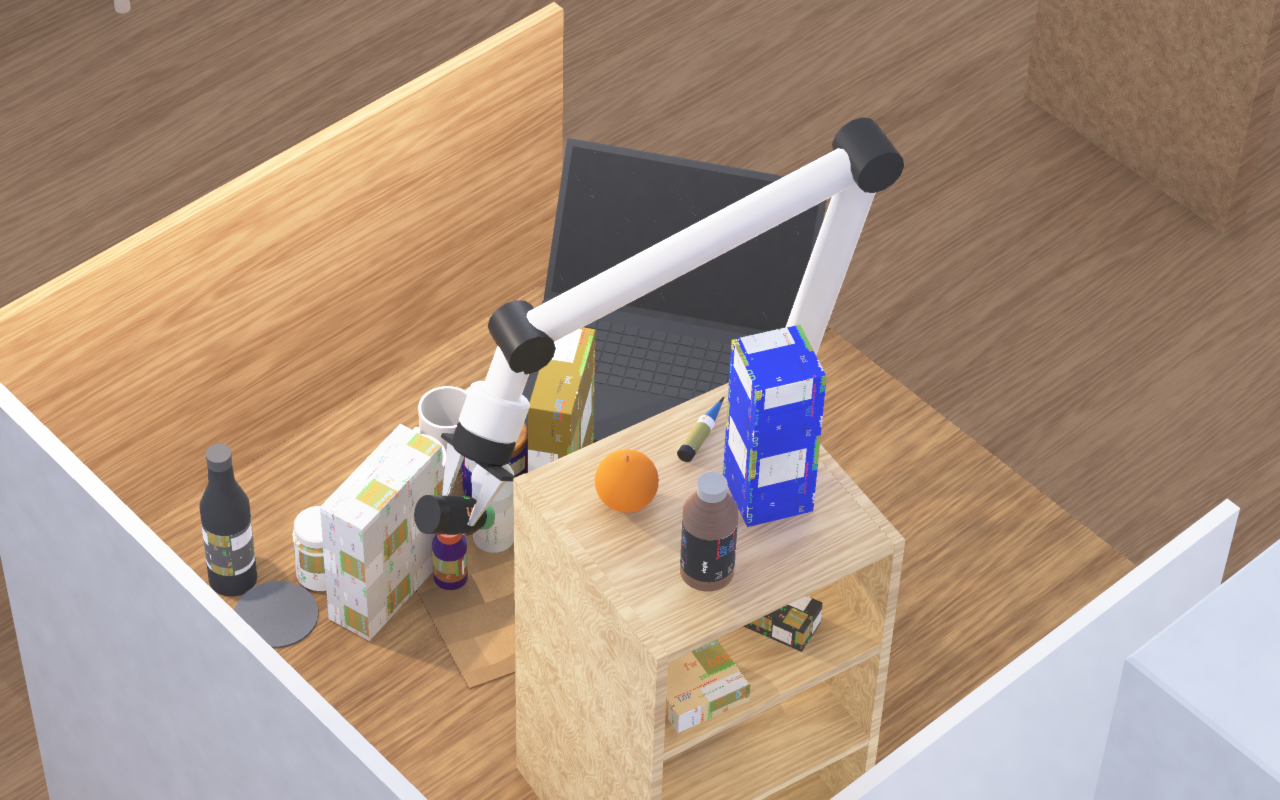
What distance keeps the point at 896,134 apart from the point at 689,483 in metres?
2.234

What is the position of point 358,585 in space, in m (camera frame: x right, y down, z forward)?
(-0.336, 0.221, 3.645)

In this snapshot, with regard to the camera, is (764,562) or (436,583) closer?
(764,562)

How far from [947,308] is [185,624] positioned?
2.065m

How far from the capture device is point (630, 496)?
10.336ft

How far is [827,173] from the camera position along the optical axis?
3.382 meters

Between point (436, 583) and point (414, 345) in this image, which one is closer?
point (436, 583)

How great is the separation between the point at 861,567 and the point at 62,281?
4.020ft

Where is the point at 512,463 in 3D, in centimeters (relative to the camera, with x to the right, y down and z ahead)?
(-15.9, 7.9, 380.3)

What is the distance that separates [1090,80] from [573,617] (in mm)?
2339

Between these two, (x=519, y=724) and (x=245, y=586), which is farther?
(x=245, y=586)

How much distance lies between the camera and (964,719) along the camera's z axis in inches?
134.20

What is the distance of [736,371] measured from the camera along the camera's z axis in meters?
3.086

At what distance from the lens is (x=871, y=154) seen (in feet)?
11.018

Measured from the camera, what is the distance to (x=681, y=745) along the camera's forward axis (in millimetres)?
3196

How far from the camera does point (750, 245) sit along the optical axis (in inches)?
159.20

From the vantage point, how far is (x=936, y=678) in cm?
369.9
